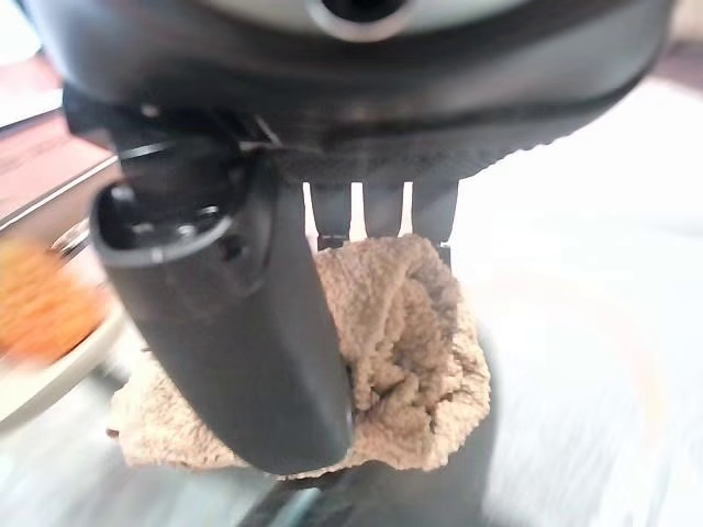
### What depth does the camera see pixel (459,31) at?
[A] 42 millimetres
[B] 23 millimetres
[A]

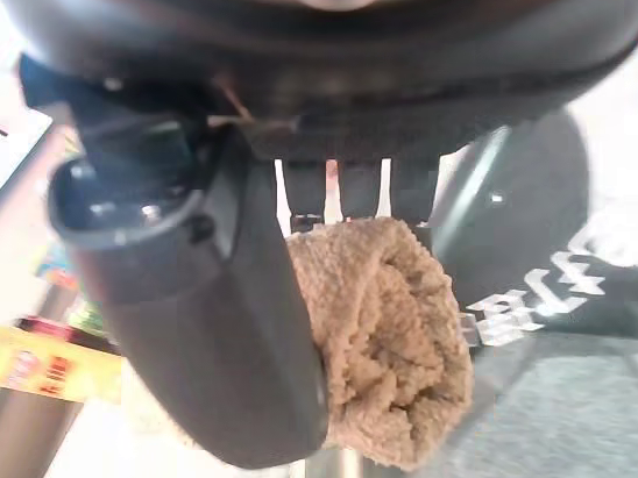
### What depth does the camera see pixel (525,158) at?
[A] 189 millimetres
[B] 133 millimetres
[A]

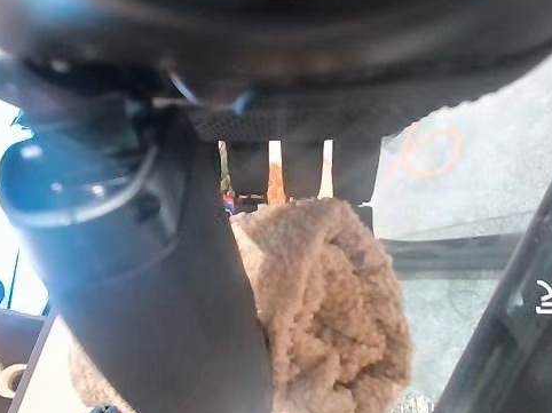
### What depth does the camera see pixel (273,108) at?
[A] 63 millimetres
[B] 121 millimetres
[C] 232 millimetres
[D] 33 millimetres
[A]

